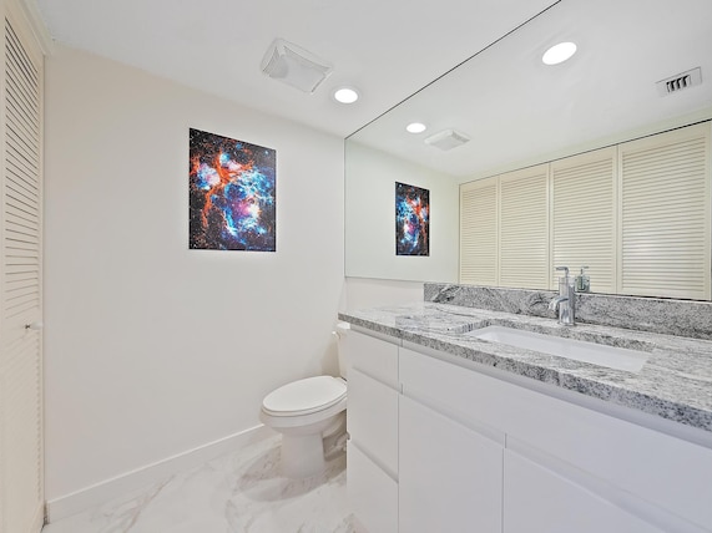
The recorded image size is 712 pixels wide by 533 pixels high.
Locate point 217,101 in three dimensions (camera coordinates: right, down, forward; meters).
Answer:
(-0.84, -1.02, 1.88)

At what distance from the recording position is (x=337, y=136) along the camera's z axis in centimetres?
237

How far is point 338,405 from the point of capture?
1696 mm

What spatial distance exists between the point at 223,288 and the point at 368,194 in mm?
1213

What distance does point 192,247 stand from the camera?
1.80 metres

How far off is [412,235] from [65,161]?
5.98 feet

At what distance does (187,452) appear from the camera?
177 centimetres

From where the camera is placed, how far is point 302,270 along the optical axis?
2.21 meters

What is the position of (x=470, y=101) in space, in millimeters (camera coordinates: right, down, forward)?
(645, -920, 1618)

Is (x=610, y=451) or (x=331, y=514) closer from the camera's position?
(x=610, y=451)

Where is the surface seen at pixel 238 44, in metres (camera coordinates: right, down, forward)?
(-0.55, -1.06, 1.44)

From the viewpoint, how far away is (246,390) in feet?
6.49

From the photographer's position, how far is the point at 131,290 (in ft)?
5.38

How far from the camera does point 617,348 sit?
90cm

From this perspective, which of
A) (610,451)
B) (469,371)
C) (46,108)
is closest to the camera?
(610,451)

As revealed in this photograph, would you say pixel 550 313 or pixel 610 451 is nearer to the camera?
pixel 610 451

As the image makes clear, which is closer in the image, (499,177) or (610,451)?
(610,451)

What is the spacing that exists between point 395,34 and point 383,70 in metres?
0.26

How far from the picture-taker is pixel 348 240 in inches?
95.6

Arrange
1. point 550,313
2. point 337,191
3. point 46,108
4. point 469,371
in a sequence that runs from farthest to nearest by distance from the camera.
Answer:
point 337,191 → point 46,108 → point 550,313 → point 469,371

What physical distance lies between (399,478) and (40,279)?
1.75 m

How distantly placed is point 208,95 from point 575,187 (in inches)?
80.1

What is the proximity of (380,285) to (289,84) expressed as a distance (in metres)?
1.36
